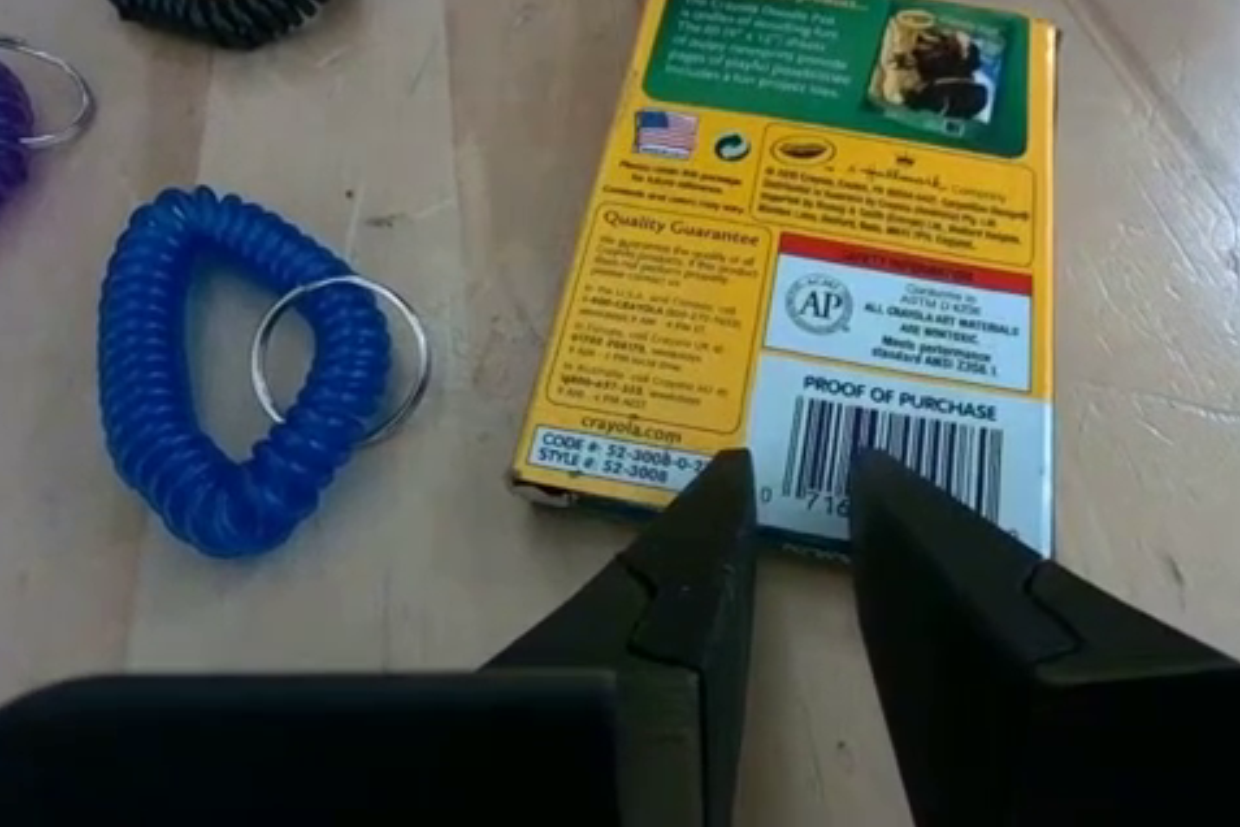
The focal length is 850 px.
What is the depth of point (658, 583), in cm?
7.0
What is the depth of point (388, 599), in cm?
11.1
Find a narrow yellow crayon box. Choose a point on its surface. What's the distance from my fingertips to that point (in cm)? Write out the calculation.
Where the fingertips would meet: pixel (819, 497), depth ~ 10.9 cm
Narrow yellow crayon box: pixel (807, 310), depth ~ 12.7 cm
Ahead = object depth - fingertip depth = 12.7 - 10.9 = 1.8 cm
Right of the fingertips ~ 0.0 cm
Down from the fingertips ~ -2.5 cm
Distance = sqrt(ahead**2 + right**2 + down**2) = sqrt(1.8**2 + 0.0**2 + (-2.5)**2) = 3.1 cm
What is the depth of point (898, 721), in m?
0.088
